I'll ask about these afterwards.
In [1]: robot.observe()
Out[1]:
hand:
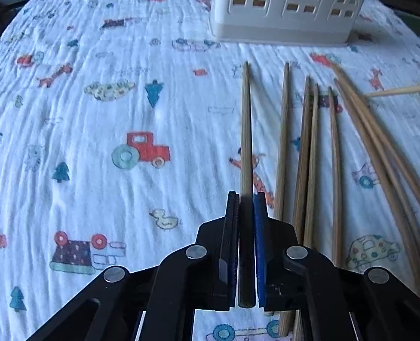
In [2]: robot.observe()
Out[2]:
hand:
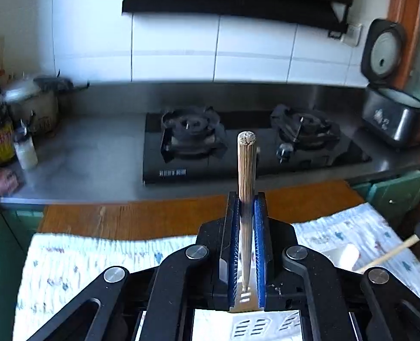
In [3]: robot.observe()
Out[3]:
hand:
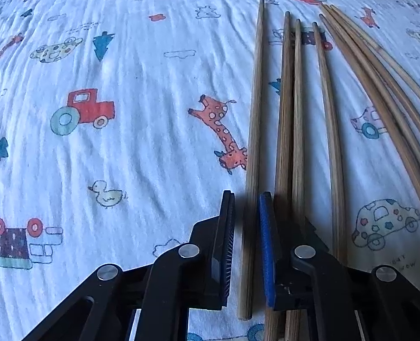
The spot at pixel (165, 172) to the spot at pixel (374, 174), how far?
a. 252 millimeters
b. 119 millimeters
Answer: b
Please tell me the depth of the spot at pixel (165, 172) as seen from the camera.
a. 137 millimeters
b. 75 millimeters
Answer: a
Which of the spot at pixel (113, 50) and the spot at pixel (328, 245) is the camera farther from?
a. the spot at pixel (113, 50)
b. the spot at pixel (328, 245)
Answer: a
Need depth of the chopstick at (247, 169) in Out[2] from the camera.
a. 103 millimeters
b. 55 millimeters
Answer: a
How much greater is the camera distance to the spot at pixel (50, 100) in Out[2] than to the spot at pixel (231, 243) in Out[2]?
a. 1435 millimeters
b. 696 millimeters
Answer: b
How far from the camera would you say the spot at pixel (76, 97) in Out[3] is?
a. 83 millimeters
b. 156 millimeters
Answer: b
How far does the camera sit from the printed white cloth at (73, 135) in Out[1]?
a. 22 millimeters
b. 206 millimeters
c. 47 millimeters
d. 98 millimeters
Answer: b
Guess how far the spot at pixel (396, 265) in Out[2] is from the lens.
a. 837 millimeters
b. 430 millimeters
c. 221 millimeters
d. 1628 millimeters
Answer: b
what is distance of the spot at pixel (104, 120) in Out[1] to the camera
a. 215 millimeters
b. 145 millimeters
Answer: a
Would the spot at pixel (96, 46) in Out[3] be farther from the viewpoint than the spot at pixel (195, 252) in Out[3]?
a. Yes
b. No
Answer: a
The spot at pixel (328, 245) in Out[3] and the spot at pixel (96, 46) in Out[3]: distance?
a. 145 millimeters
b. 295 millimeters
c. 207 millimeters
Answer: c
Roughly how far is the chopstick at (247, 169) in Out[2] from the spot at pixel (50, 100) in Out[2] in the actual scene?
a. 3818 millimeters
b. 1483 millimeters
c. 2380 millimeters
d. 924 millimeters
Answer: d
